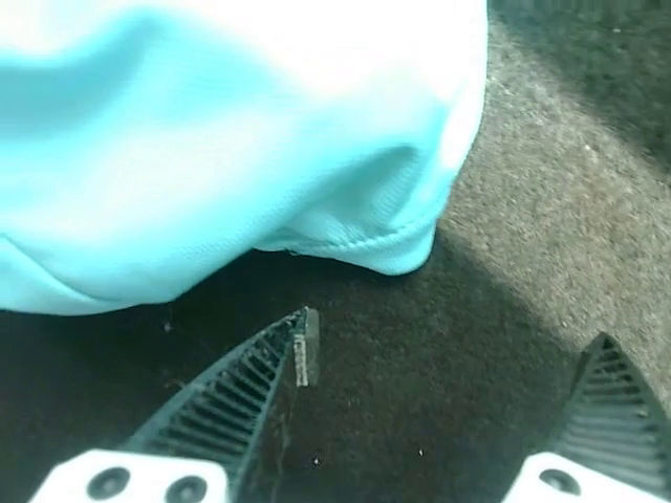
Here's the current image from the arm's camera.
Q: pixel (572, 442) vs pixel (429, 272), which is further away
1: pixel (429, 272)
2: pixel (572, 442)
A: 1
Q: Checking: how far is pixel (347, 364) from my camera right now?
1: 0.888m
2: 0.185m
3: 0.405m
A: 2
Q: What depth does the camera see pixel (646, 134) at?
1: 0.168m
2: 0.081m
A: 1
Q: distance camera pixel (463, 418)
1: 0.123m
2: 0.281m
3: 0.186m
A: 3
